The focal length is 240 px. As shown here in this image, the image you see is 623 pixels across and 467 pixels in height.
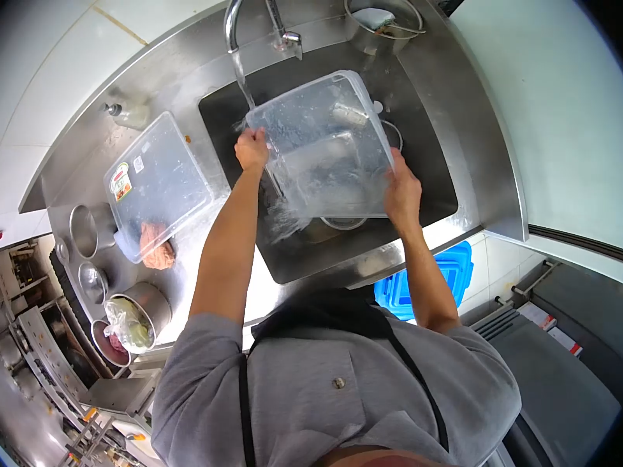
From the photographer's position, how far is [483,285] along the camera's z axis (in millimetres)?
1584

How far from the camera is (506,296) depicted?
1.477 metres

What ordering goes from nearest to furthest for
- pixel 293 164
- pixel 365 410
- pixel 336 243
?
pixel 365 410 → pixel 293 164 → pixel 336 243

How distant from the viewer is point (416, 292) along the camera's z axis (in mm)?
405

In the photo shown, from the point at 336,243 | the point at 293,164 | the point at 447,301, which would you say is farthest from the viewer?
the point at 336,243

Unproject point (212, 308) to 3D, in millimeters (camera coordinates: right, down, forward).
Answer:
(-124, 95, 274)

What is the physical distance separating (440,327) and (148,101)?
0.830m

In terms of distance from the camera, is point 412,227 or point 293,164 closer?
point 412,227

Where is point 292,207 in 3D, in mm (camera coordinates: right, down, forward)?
(-49, -66, 607)

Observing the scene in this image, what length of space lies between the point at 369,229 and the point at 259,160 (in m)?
0.519

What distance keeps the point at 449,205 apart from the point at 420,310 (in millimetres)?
460

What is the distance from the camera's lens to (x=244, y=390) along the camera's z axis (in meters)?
0.187

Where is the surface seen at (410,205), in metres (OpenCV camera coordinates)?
(0.168, -0.049, 0.381)

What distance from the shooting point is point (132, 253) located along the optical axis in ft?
1.619

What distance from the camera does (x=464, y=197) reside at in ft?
1.736

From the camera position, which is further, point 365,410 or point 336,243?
point 336,243

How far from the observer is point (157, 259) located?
50.6cm

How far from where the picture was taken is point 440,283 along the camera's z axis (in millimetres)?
392

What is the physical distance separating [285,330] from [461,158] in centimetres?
57.5

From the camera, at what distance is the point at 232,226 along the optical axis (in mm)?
366

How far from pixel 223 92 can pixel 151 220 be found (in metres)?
0.380

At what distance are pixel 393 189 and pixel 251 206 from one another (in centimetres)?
25.2
